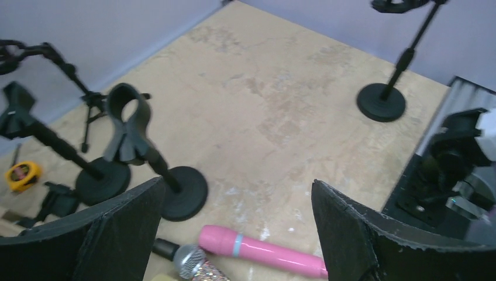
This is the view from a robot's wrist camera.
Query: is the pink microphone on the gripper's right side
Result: No
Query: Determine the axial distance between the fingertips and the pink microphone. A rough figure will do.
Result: 0.07 m
